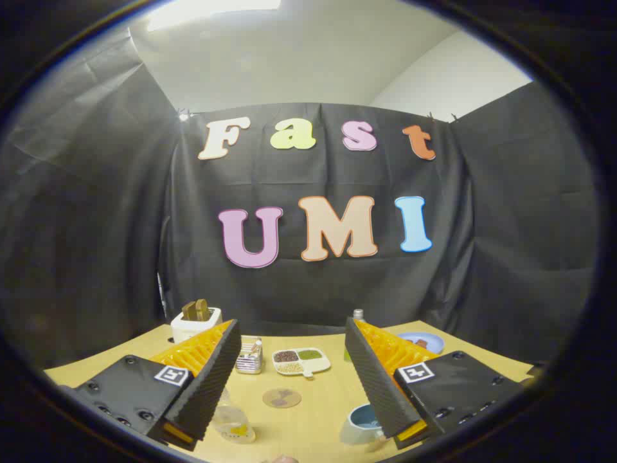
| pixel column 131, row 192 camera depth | 641 mm |
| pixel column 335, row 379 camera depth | 407 mm |
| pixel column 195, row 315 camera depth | 506 mm |
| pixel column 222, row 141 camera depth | 1007 mm |
